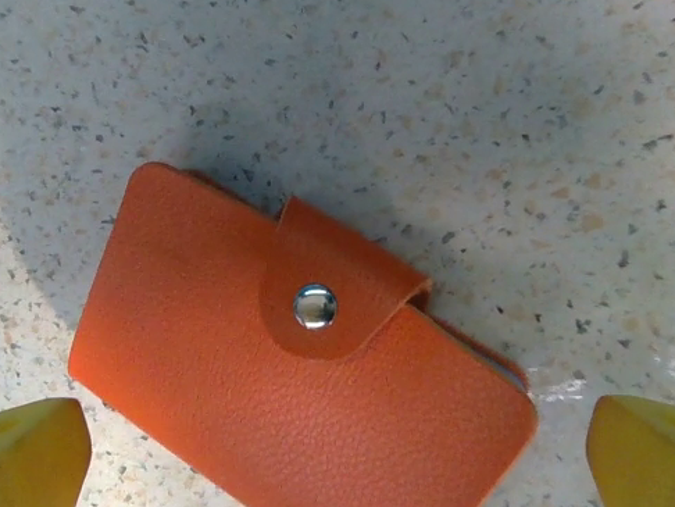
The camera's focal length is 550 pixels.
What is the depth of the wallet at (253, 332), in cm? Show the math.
Real span ≈ 10.3 cm
Edge pixels: (113, 233), (485, 498)
Apparent span = √((485 - 113)² + (498 - 233)²) = 457 px
Distance = focal length · real span / apparent span = 550 · 10.3 / 457 = 12.4 cm
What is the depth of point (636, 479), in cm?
8.0
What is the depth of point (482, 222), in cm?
12.0
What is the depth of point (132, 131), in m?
0.142
